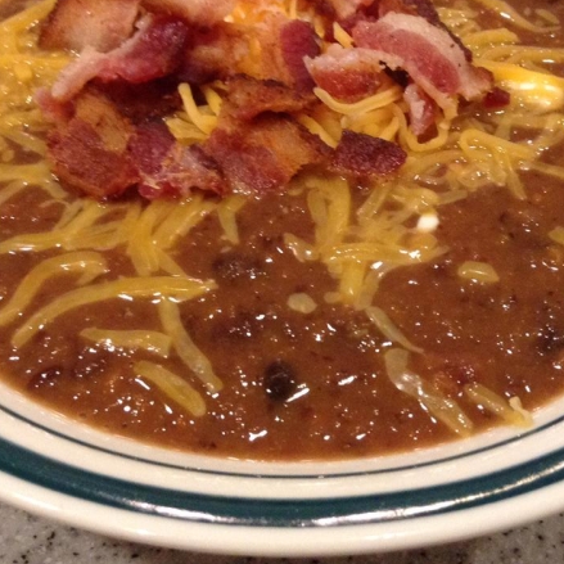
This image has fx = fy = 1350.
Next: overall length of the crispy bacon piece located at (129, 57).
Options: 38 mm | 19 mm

38 mm

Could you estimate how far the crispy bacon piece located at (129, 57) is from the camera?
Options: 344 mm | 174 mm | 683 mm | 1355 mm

344 mm

